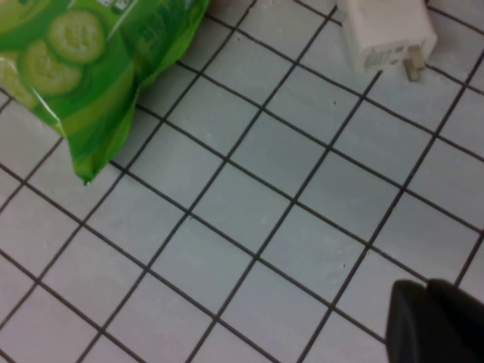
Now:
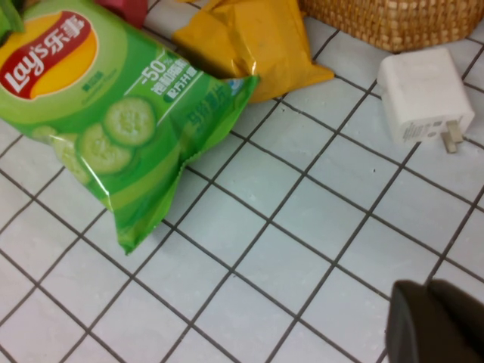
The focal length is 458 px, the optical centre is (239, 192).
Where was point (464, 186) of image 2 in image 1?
[426, 115]
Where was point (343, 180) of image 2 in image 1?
[303, 114]
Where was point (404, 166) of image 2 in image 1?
[365, 97]
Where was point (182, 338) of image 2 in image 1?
[138, 283]
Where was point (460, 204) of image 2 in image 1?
[422, 134]
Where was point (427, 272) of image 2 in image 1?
[387, 205]
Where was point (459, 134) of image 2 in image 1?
[421, 60]
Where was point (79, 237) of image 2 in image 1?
[22, 184]
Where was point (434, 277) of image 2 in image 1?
[394, 210]
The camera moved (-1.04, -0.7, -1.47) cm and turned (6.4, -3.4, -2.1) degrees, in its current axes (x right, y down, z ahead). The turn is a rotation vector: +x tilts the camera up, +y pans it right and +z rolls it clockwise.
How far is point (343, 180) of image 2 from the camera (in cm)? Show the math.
Same point in image 1: (303, 114)
Lens distortion: small
Without the rotation = (303, 114) rotated by (-6.4, 3.4, 2.1) degrees = (332, 168)
Parallax in y = 168 - 180 = -12 px
Pixels from centre = 168 - 192 = -24 px
Depth = (focal length · move down - pixels from centre · move ahead) / parallax = (458 · (-0.7) - (-24) · (-1.47)) / (-12) = (-320.6 - 35.28) / (-12) = -355.88 / (-12) = 29.7 cm
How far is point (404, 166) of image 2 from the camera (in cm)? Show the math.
Same point in image 1: (365, 97)
Lens distortion: small
Without the rotation = (365, 97) rotated by (-6.4, 3.4, 2.1) degrees = (395, 153)
Parallax in y = 153 - 166 = -13 px
Pixels from centre = 153 - 192 = -39 px
Depth = (focal length · move down - pixels from centre · move ahead) / parallax = (458 · (-0.7) - (-39) · (-1.47)) / (-13) = (-320.6 - 57.33) / (-13) = -377.93 / (-13) = 29.1 cm
